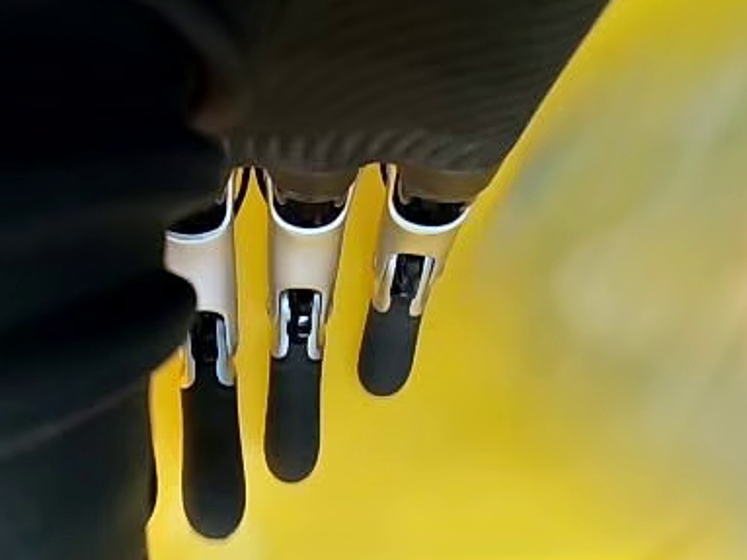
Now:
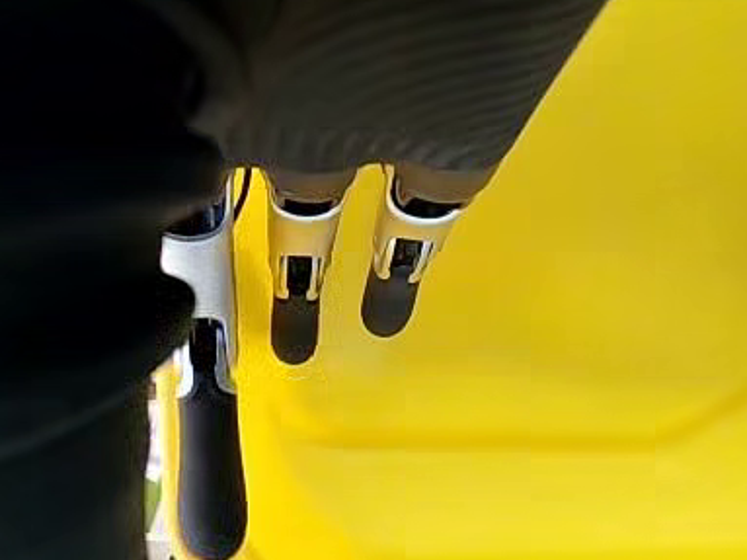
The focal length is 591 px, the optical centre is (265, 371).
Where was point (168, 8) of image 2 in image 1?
on the gripper
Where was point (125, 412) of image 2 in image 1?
on the gripper
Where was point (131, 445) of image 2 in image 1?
on the gripper
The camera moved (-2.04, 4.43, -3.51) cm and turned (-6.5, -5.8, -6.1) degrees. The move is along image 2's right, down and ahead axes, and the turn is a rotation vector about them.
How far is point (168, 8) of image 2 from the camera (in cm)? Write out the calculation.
Match in image 1: it moves with the camera, so can't triangulate
Depth by eye ≈ 4.8 cm
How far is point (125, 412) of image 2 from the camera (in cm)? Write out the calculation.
Match in image 1: it moves with the camera, so can't triangulate
Depth by eye ≈ 6.3 cm
